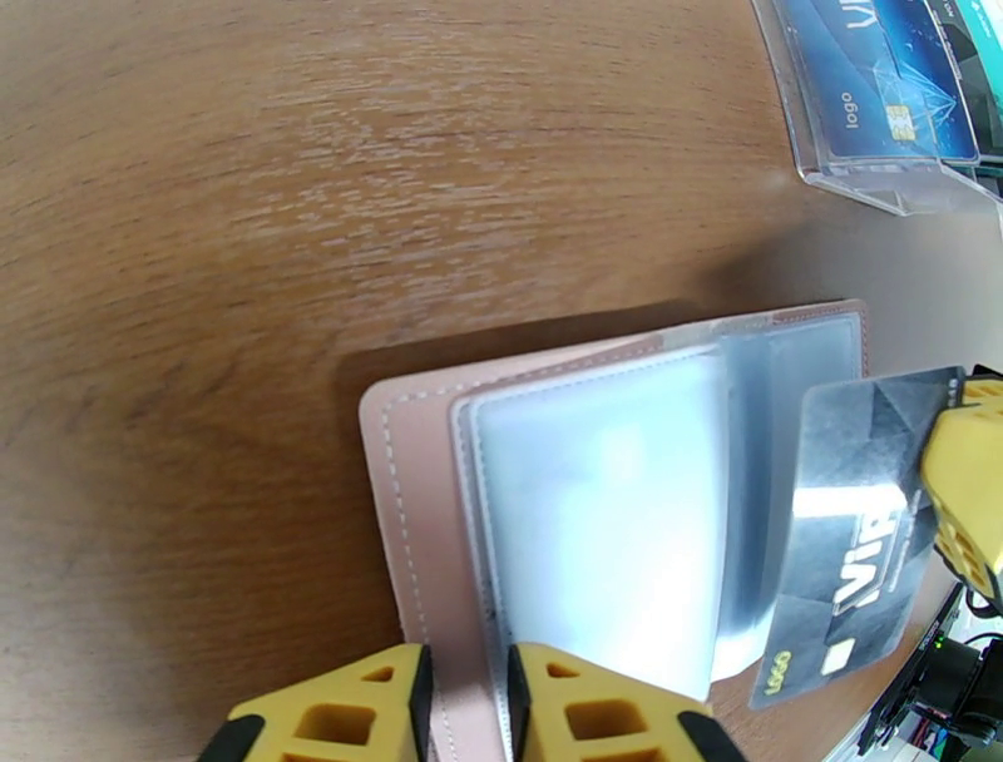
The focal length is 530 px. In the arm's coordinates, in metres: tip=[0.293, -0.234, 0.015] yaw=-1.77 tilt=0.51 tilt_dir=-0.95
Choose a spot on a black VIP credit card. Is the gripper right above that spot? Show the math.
Black VIP credit card: pixel (861, 521)
Going straight down, the gripper lands at: (477, 634)
Error right in the picture ≈ 0.072 m
Error up in the picture ≈ 0.022 m
Picture right, in the arm's axes = (cos(yaw), sin(yaw)) = (cos(-1.77), sin(-1.77)) = (-0.198, -0.980)
Picture up, in the arm's axes = (-sin(yaw), cos(yaw)) = (0.980, -0.198)
Move = error right × picture right + error up × picture up = 0.072 × (-0.198, -0.980) + 0.022 × (0.980, -0.198) = (0.007, -0.075) m
Target = tip + move = (0.293, -0.234) + (0.007, -0.075) = (0.300, -0.309) m
Distance to move = √(0.007² + (-0.075)²) = 0.075 m
Lined up (within 0.02 m)? 0.075 ≥ 0.02, so no
